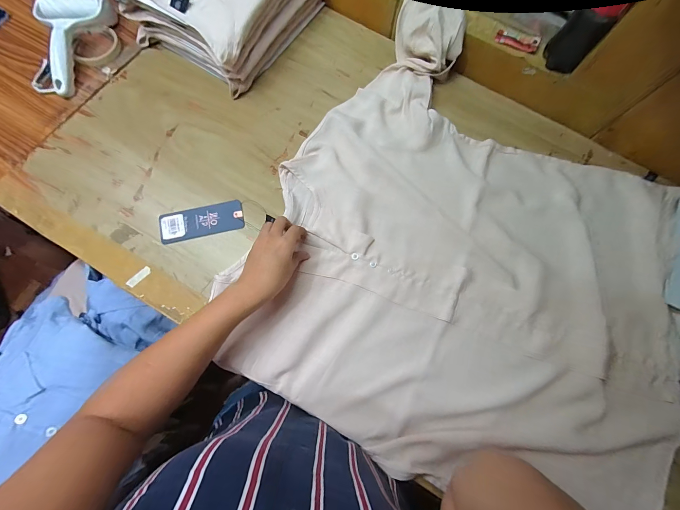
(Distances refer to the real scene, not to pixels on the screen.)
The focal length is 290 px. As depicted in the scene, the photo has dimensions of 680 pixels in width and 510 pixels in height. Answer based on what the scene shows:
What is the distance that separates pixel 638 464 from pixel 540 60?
584mm

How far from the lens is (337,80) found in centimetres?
52.2

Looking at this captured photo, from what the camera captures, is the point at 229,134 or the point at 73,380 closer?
the point at 73,380

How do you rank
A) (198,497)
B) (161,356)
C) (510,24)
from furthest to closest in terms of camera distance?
(510,24), (161,356), (198,497)

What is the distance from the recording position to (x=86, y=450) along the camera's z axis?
0.767 feet

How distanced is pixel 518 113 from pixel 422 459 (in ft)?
1.89

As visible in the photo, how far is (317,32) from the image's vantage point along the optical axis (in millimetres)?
549

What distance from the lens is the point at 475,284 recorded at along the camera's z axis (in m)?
0.43

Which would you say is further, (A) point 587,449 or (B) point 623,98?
(B) point 623,98

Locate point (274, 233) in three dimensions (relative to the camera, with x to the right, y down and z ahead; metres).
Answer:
(-0.084, -0.028, 0.378)

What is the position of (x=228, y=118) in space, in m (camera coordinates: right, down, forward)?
(-0.186, -0.228, 0.492)

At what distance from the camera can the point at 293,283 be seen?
41.9 cm

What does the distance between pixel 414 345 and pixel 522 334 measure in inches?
6.12

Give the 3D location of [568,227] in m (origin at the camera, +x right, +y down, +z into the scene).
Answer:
(0.350, -0.042, 0.450)

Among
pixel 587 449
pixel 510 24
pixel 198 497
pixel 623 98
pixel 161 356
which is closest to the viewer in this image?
pixel 198 497

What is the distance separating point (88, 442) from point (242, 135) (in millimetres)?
428

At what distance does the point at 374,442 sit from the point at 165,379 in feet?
0.83

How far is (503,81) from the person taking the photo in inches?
20.28

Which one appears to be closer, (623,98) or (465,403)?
(465,403)

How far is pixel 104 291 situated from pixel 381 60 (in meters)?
0.62

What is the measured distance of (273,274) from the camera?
0.36 meters

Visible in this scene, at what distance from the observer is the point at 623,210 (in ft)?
1.57

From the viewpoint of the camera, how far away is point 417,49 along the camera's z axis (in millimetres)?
492
